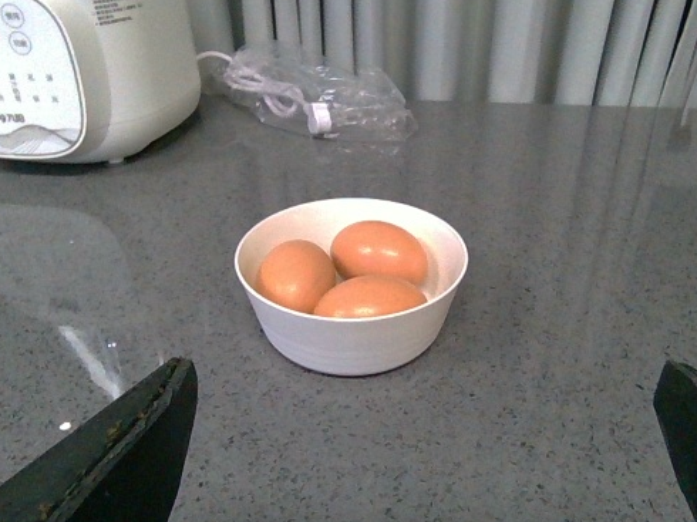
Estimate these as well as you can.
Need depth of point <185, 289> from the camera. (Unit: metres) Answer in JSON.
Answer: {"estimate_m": 0.349}
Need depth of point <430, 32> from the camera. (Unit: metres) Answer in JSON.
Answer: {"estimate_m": 0.666}
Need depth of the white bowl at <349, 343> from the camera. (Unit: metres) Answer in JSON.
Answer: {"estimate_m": 0.254}
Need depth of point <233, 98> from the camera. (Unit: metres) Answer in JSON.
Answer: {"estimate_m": 0.670}
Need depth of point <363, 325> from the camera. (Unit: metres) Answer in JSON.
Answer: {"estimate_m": 0.245}
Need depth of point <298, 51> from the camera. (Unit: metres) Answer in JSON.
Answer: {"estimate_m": 0.659}
